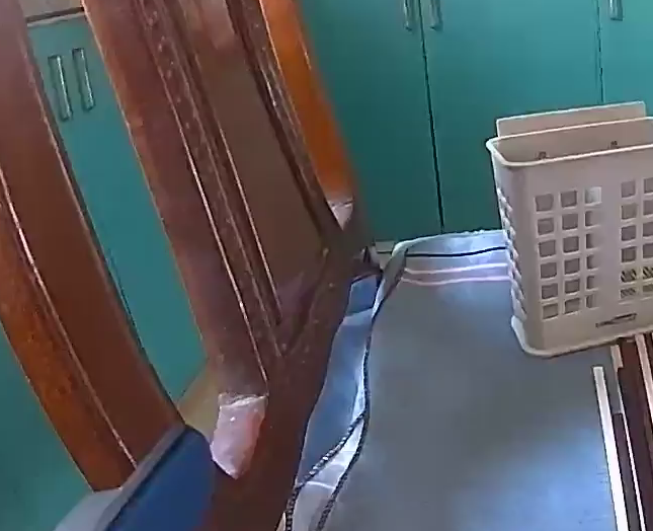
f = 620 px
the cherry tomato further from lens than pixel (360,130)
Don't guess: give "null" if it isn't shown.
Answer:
null
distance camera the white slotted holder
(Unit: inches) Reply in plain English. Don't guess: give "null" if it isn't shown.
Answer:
The white slotted holder sits about 15.7 inches away.
